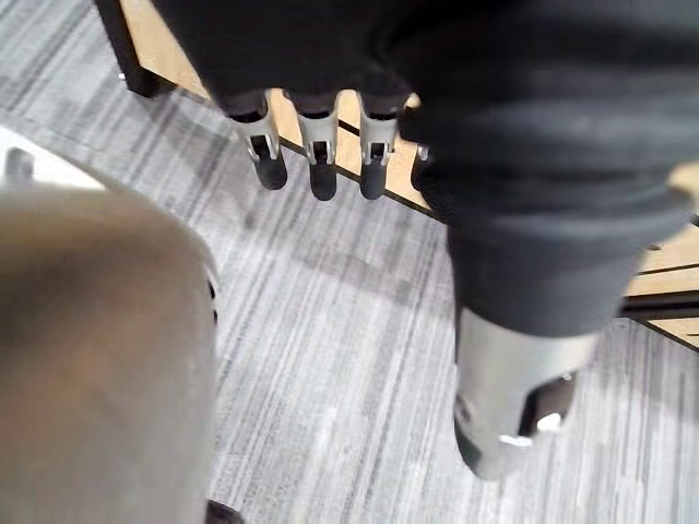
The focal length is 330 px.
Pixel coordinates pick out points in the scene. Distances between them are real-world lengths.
Question: Measure the straight-line distance from the point at (134,341) to the point at (113,431).
Answer: ~3.9 cm

Question: Give the 3D distance separating the point at (194,30) and the point at (155,182).
Answer: ~60.1 cm

Question: What's the camera depth reading for the point at (113,431)?
Answer: ~11.7 cm

Question: The point at (155,182) vs the point at (194,30): is the first one nearer the camera? True or false?
Answer: false

